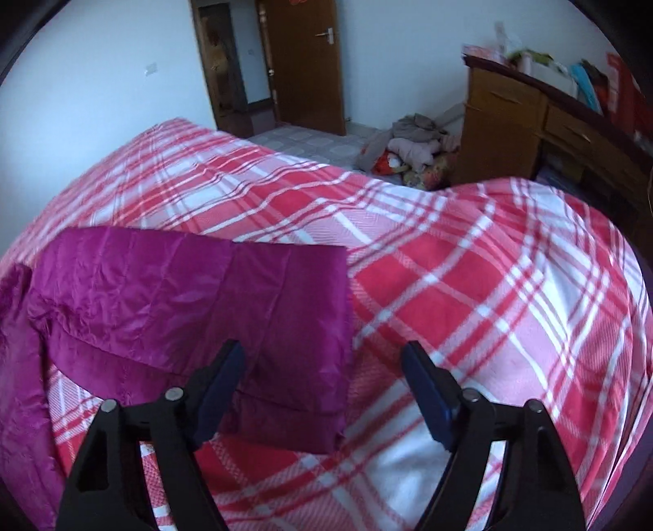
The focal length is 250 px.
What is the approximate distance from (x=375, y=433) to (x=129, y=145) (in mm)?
1166

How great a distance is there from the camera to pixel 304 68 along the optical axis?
160.8cm

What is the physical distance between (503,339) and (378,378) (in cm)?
7.2

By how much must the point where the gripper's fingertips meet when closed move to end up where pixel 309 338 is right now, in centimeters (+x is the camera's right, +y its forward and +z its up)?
(-0.6, -1.1, 0.8)

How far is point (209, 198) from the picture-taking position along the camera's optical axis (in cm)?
26.1

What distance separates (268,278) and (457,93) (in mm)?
1646

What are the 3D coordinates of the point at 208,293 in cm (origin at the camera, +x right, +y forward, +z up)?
(-7.1, 15.0, -1.0)

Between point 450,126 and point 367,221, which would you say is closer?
point 367,221

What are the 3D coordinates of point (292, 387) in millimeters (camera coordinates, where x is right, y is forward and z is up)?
(-12, 105, -49)

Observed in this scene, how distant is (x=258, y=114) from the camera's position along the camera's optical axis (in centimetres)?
295.6

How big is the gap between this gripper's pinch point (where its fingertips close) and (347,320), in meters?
0.020

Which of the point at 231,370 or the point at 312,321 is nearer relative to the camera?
the point at 231,370

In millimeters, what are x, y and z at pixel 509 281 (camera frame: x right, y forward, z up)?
(120, 124, -2)

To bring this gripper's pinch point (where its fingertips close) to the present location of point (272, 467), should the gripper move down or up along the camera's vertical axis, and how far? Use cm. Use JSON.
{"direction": "down", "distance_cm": 6.2}

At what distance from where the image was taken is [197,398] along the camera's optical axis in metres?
0.067

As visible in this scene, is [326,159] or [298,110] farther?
[298,110]

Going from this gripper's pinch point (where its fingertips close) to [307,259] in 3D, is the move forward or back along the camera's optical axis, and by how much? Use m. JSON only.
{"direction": "forward", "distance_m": 0.024}

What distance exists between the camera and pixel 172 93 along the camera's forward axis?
1.351 meters

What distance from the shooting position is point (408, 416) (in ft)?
0.313

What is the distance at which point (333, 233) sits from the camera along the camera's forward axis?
0.629ft

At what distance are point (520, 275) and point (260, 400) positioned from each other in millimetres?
173

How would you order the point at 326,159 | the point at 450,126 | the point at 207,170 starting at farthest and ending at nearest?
the point at 326,159
the point at 450,126
the point at 207,170

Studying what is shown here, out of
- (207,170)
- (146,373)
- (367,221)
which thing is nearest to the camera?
(146,373)

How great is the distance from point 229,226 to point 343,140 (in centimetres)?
197.4

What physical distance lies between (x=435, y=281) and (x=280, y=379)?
0.104 m

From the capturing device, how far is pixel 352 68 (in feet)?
4.656

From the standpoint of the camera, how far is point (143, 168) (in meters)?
0.421
